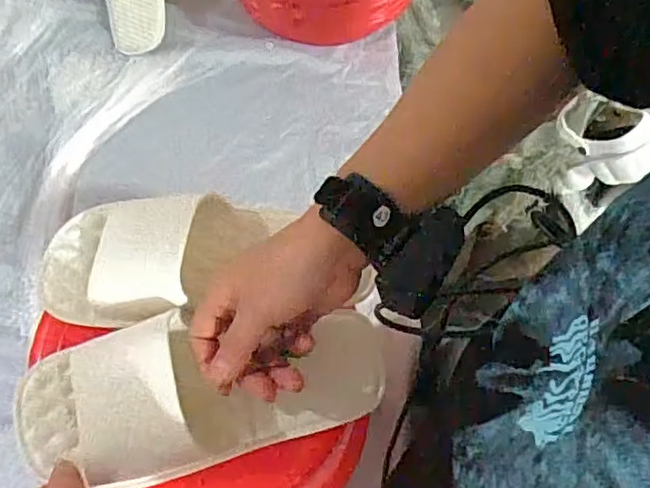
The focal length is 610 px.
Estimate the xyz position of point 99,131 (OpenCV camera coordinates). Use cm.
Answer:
(-31.5, -15.9, 87.0)

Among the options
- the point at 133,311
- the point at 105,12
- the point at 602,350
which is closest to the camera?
the point at 602,350

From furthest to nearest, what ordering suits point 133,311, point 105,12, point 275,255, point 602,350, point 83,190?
point 105,12
point 83,190
point 133,311
point 275,255
point 602,350

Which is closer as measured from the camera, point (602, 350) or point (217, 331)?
point (602, 350)

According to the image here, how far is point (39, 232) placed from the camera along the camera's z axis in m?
0.800

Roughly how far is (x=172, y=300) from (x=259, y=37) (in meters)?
0.601

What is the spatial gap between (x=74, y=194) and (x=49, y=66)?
203 millimetres

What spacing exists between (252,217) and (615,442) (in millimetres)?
347

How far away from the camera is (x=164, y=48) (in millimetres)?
913

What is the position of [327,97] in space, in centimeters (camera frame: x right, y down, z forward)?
(0.4, -21.3, 88.3)

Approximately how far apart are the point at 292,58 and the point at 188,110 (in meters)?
0.174

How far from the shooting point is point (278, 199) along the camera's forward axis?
823 millimetres

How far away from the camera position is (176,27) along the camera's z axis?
91.7 cm

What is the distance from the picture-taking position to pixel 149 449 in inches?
16.38

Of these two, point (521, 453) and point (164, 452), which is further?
point (164, 452)

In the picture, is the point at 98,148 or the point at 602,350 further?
the point at 98,148

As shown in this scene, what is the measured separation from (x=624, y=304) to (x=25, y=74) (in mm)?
876

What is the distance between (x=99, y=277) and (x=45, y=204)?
43.0cm

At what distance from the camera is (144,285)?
44.5 centimetres

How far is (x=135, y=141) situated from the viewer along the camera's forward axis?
0.853 meters

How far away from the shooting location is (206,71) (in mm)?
893

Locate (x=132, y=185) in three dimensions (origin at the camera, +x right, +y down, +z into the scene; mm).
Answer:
(-259, -80, 839)

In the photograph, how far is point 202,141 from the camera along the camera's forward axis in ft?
2.778
